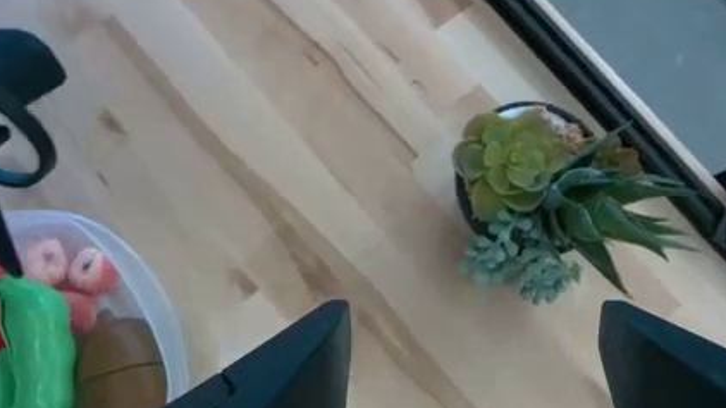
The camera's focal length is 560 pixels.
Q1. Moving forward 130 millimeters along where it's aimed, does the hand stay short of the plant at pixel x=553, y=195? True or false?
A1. True

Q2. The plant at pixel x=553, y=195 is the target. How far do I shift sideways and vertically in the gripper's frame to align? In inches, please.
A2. The gripper should go 2.2 inches to the right and 1.6 inches down.

